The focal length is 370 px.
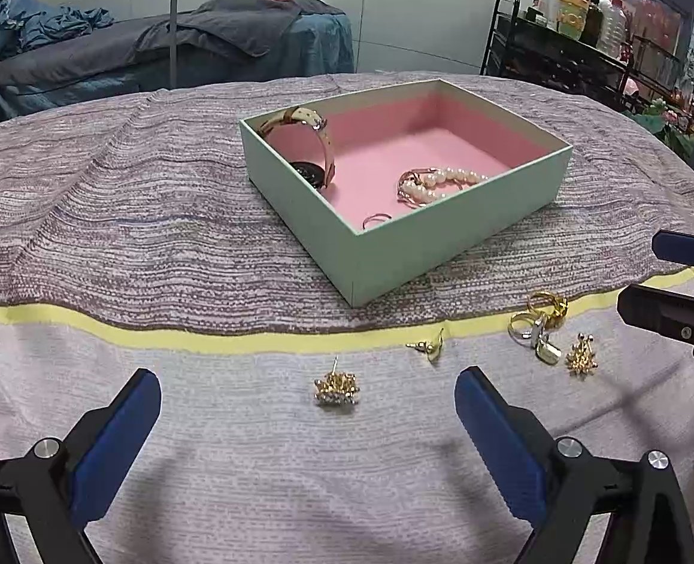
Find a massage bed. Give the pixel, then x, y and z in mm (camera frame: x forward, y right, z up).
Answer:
(187,45), at (661, -353, 545)

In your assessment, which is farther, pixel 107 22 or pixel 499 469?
pixel 107 22

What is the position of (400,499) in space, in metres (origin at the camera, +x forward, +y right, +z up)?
(0.116, 0.021, -0.078)

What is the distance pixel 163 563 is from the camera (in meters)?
0.084

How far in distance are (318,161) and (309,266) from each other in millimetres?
112

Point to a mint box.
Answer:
(427, 248)

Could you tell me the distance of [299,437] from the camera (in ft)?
0.438

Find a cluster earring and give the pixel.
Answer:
(336, 388)

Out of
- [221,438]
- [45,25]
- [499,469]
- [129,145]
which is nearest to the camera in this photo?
[499,469]

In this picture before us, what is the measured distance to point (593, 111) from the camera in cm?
43.4

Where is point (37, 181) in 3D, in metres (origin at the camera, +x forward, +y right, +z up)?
(0.230, -0.271, 0.087)

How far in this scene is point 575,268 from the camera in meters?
0.209

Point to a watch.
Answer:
(315,147)

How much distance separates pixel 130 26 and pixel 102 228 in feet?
3.745

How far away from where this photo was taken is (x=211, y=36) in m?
0.664

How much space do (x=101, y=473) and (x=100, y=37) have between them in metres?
1.338

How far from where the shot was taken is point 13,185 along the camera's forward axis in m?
0.220

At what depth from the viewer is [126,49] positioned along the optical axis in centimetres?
69.6

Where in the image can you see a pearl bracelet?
(438,180)

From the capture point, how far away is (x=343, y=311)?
0.606 ft

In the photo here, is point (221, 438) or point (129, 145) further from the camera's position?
point (129, 145)

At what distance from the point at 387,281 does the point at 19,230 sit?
0.821 feet

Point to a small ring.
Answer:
(375, 221)
